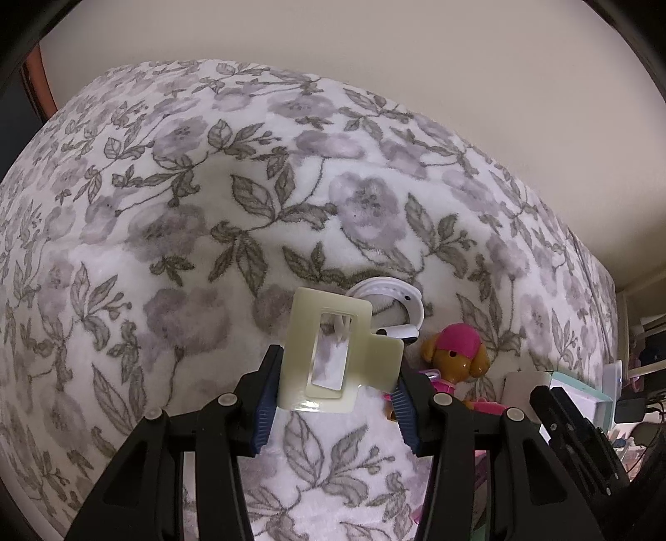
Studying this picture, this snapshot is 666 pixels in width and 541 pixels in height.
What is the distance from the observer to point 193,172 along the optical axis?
182 mm

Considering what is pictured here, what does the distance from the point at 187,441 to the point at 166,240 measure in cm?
15.1

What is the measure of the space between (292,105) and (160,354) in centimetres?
27.0

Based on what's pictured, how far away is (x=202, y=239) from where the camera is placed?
0.165 m

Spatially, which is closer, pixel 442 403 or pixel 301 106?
pixel 442 403

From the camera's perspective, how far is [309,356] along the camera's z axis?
0.095 m

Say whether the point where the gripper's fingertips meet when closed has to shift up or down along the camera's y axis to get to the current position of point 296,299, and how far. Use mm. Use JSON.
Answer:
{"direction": "up", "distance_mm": 30}

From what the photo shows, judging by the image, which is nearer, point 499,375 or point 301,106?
point 499,375

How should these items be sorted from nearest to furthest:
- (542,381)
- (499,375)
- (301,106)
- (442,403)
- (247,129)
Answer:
(442,403) → (542,381) → (499,375) → (247,129) → (301,106)

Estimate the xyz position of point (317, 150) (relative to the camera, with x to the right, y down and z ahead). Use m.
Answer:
(-0.013, -0.124, 0.209)

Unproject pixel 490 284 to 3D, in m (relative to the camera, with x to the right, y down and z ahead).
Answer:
(0.142, -0.001, 0.198)

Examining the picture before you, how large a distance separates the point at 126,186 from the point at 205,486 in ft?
0.808

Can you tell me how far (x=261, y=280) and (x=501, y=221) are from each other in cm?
25.0

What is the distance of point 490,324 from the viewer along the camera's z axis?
0.610 ft

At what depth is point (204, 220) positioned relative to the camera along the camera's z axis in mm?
170

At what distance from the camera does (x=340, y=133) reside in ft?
0.729

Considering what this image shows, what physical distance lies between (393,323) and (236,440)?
0.133 m

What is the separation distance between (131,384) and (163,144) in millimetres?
221

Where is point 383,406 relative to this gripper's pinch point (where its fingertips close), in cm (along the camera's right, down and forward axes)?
(3.4, 4.4, 2.2)

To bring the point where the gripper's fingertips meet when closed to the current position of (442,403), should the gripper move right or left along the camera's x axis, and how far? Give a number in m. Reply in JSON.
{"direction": "right", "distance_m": 0.036}

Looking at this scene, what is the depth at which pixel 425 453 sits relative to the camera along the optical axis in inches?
2.43

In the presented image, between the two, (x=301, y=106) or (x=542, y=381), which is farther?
(x=301, y=106)

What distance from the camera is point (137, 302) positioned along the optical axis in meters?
0.142

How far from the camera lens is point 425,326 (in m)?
0.175

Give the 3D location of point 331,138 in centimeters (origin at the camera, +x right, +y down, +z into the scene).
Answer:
(0.0, -14.2, 21.8)

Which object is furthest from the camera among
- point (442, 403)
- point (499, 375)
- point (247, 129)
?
point (247, 129)

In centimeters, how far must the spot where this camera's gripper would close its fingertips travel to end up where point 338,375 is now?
3.2
